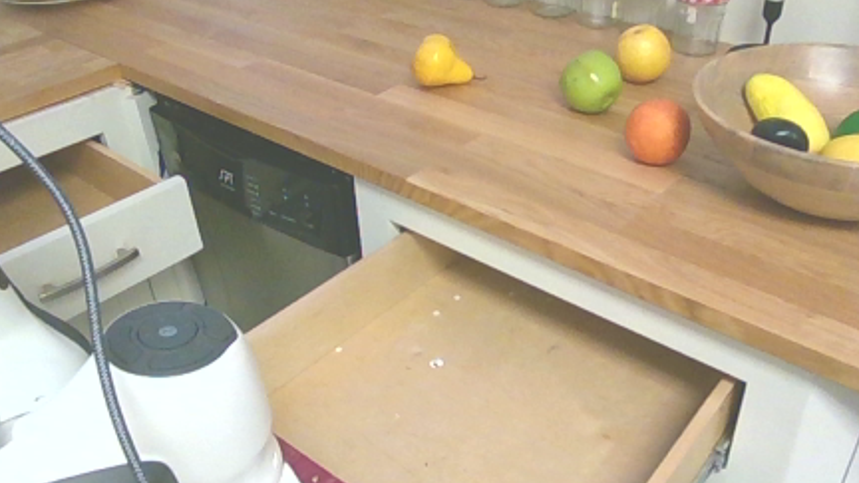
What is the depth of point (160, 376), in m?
0.413
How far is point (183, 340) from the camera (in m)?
0.429
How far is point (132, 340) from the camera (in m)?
0.424
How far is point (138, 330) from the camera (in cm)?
43.2
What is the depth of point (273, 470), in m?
0.501
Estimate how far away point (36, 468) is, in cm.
39.7
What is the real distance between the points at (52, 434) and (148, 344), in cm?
6.4
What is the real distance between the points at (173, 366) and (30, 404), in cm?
9.5
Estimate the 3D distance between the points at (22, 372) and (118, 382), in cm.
9.3
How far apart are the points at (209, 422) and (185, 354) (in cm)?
4.4
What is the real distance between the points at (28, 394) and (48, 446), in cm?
5.7
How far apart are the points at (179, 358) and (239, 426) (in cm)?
6.1
